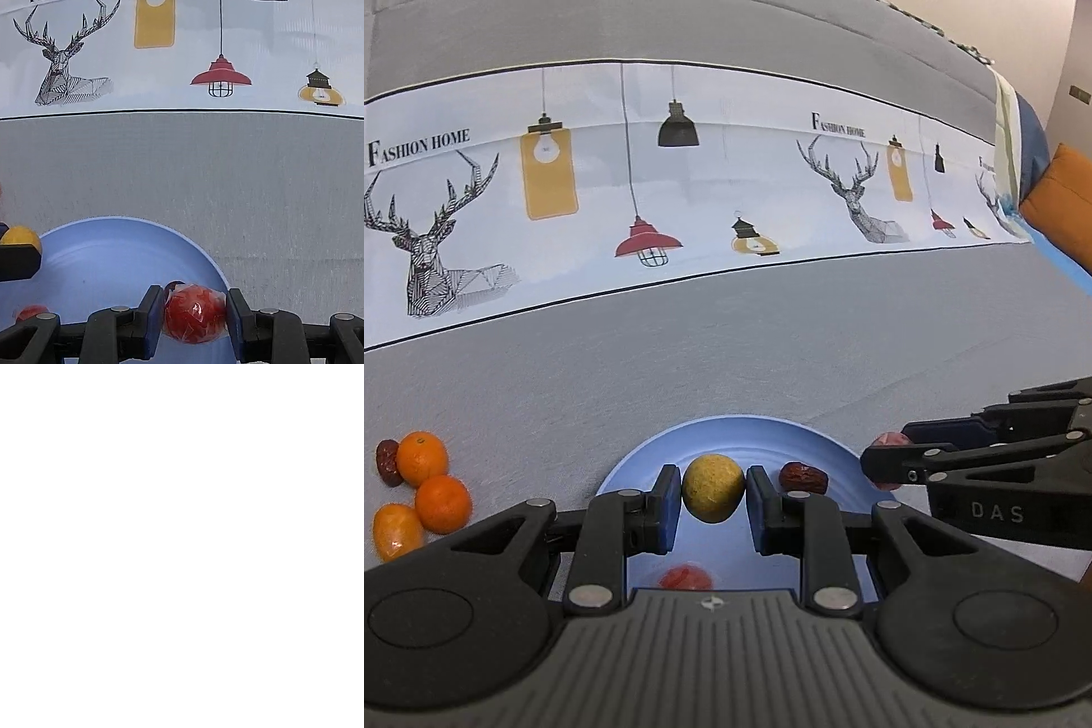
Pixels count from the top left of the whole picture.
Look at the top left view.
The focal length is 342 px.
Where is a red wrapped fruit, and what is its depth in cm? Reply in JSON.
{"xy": [195, 313], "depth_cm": 13.5}
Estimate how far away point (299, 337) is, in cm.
8.1
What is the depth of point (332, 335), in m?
0.085
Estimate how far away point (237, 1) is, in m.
0.420
